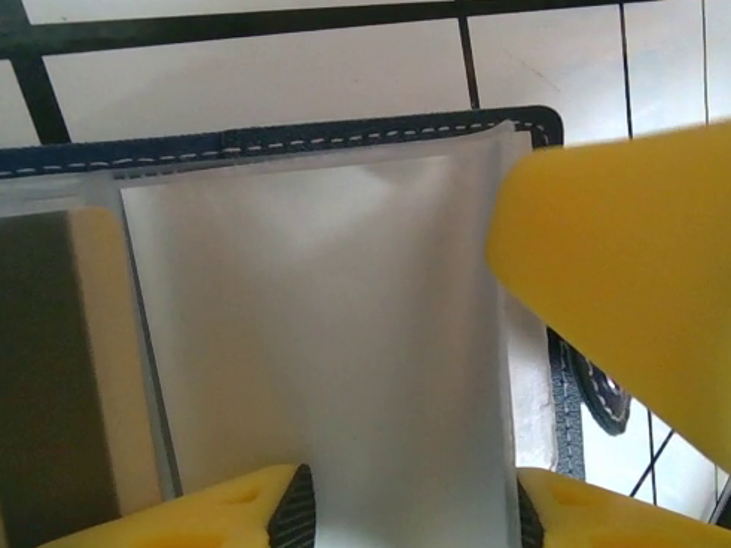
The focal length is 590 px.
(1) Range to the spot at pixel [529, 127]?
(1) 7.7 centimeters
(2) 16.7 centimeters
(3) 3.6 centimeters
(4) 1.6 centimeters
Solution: (2) 16.7 centimeters
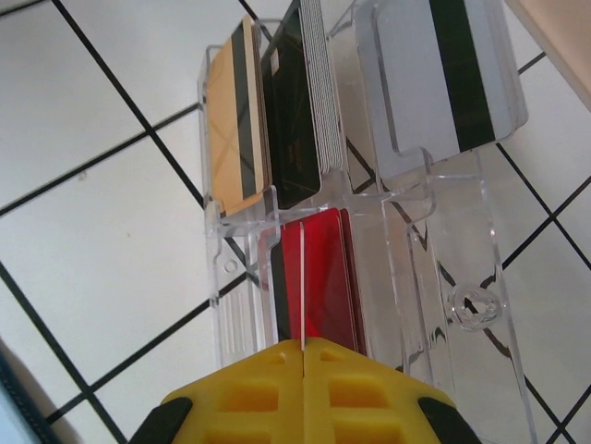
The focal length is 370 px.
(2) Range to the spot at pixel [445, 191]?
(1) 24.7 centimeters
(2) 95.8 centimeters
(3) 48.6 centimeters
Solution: (1) 24.7 centimeters
